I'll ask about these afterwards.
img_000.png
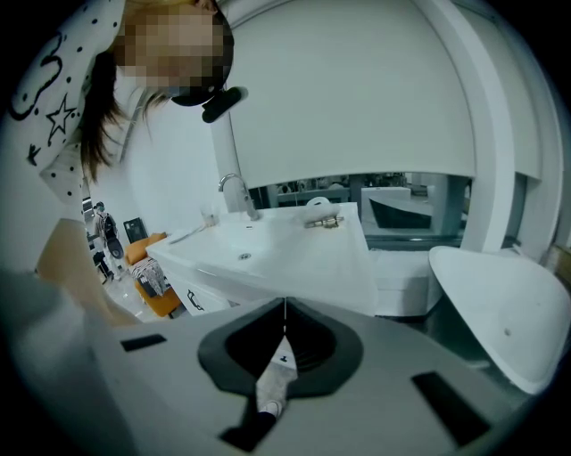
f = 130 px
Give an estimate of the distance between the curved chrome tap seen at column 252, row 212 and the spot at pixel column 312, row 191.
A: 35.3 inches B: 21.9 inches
A
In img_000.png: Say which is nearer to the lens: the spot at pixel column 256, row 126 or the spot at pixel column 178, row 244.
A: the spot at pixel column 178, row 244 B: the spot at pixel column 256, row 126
A
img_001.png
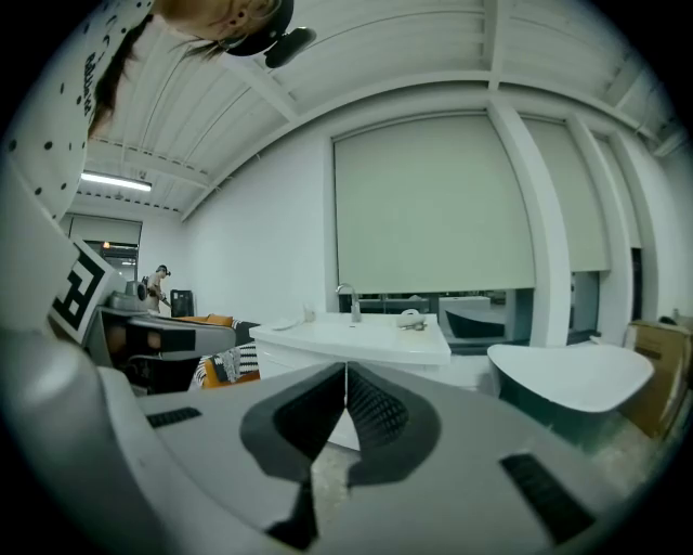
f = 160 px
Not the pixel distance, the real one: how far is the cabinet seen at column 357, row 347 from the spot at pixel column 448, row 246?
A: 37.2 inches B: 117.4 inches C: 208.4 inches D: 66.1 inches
A
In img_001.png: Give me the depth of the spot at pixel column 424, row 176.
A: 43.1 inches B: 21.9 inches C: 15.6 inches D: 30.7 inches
A
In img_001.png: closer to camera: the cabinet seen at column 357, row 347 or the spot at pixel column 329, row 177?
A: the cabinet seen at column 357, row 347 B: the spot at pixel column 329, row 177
A
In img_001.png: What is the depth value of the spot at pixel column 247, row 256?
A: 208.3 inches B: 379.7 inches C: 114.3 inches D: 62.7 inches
D
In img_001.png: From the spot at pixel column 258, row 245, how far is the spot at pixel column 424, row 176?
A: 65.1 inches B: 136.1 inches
A
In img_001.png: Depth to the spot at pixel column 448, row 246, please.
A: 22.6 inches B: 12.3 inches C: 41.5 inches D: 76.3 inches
C
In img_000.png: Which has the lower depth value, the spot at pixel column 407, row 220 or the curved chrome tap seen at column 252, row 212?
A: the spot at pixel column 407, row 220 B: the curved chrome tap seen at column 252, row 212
B
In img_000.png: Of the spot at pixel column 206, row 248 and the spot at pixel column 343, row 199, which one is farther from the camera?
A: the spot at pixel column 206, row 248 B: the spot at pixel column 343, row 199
B
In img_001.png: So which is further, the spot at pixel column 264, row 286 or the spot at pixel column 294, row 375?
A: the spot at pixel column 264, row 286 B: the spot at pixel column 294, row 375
A
